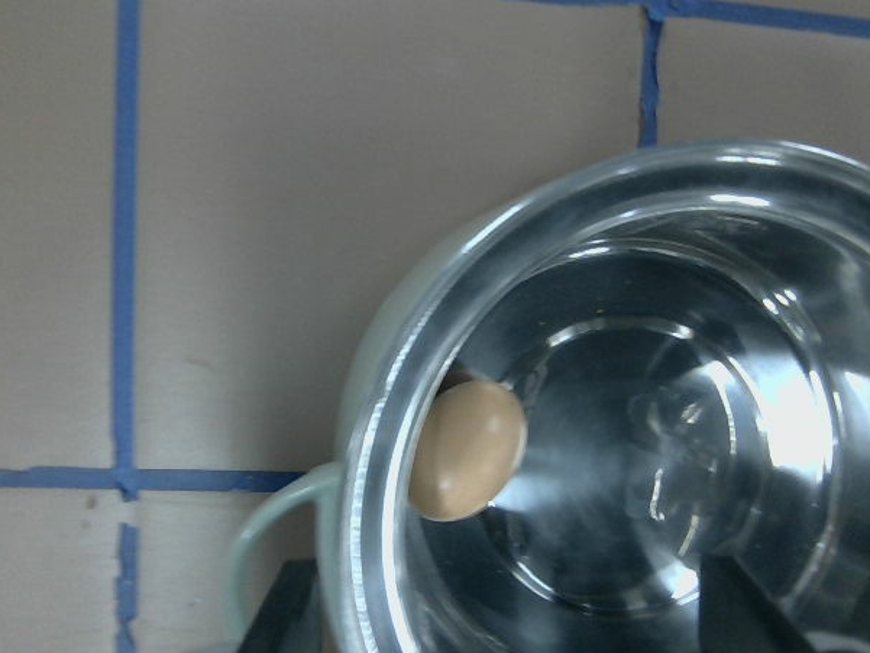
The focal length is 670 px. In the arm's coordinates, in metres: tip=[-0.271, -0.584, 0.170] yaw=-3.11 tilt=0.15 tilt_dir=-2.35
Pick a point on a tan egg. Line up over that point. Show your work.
Tan egg: at (472, 436)
Going straight down, the gripper lands at: (462, 492)
Offset right in the image ≈ 0.005 m
Offset up in the image ≈ 0.020 m
Image right, in the arm's axes = (cos(yaw), sin(yaw)) = (cos(-3.11), sin(-3.11)) = (-1.000, -0.032)
Image up, in the arm's axes = (-sin(yaw), cos(yaw)) = (0.032, -1.000)
Move = offset right · image right + offset up · image up = 0.005 · (-1.000, -0.032) + 0.020 · (0.032, -1.000) = (-0.004, -0.020) m
New position = tip + move = (-0.271, -0.584) + (-0.004, -0.020) = (-0.275, -0.604) m
Distance to move = √((-0.004)² + (-0.020)²) = 0.02040 m
Lined up already (within 0.02 m)? 0.02040 ≥ 0.02, so no
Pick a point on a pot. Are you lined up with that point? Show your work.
Pot: at (691, 310)
Going straight down, the gripper lands at: (462, 492)
Offset right in the image ≈ 0.105 m
Offset up in the image ≈ 0.067 m
Image right, in the arm's axes = (cos(yaw), sin(yaw)) = (cos(-3.11), sin(-3.11)) = (-1.000, -0.032)
Image up, in the arm's axes = (-sin(yaw), cos(yaw)) = (0.032, -1.000)
Move = offset right · image right + offset up · image up = 0.105 · (-1.000, -0.032) + 0.067 · (0.032, -1.000) = (-0.103, -0.070) m
New position = tip + move = (-0.271, -0.584) + (-0.103, -0.070) = (-0.374, -0.654) m
Distance to move = √((-0.103)² + (-0.070)²) = 0.125 m
Lined up (within 0.02 m)? 0.125 ≥ 0.02, so no
